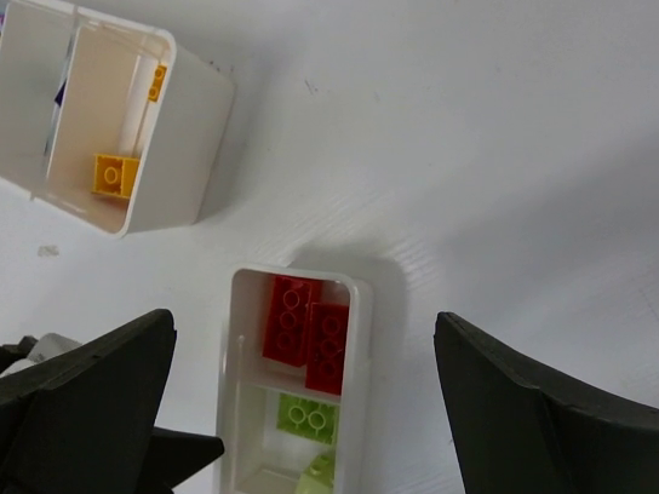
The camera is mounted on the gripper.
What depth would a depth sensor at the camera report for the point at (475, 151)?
0.322 m
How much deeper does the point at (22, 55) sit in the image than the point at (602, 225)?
0.120 m
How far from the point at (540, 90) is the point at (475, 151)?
0.054 m
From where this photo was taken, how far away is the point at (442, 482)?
0.334 m
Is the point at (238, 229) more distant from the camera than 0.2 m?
Yes
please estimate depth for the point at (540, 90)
0.306 m
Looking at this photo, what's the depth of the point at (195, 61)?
0.328 m
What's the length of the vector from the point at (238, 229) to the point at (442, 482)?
0.247 m
